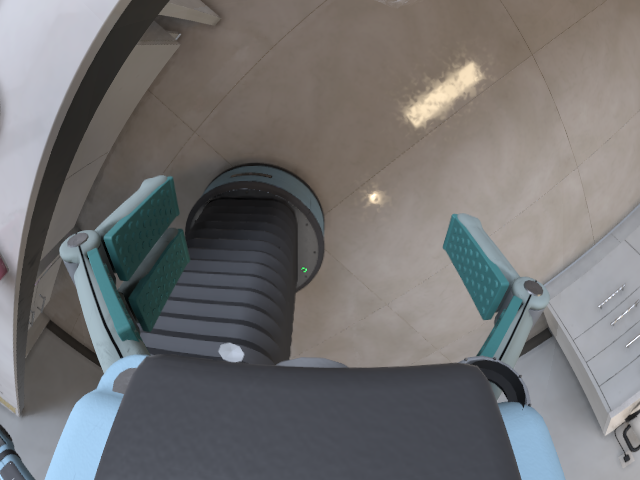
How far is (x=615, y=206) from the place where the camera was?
1191 millimetres

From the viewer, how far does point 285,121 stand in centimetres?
104.2

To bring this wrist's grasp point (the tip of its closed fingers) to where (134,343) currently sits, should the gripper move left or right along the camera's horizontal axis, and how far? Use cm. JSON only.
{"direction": "left", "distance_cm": 3.7}

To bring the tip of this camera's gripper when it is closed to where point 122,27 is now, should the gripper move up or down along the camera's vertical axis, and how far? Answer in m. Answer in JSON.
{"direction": "up", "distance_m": 0.216}

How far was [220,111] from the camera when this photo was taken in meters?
1.014

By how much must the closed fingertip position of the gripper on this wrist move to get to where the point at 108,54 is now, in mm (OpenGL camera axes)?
(-232, 198, -111)

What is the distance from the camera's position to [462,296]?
4.985ft

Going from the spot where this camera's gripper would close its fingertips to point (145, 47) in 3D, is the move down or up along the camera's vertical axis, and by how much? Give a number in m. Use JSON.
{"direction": "up", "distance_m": 0.491}

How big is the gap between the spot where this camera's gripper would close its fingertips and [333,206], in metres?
1.108

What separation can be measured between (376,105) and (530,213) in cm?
90.3

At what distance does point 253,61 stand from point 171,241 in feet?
3.325

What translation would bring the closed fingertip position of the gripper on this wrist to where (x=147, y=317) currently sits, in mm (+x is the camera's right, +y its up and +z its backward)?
(-62, -36, 32)

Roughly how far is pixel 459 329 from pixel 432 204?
89.7cm

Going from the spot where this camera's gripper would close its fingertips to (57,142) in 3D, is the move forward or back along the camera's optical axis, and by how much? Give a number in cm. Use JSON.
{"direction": "forward", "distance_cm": 14.4}

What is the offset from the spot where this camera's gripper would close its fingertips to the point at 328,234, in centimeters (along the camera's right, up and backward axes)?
(3.8, 1.6, -117.3)

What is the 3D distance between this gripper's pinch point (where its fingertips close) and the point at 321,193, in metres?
1.082

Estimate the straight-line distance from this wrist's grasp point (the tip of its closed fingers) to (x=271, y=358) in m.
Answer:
0.451

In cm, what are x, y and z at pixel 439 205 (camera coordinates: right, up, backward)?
(49.9, 14.4, -122.4)

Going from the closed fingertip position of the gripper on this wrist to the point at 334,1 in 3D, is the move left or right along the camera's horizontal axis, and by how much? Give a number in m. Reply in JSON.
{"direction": "right", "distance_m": 0.050}

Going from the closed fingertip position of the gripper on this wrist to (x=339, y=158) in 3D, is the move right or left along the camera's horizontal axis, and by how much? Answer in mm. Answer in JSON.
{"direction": "right", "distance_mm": 75}
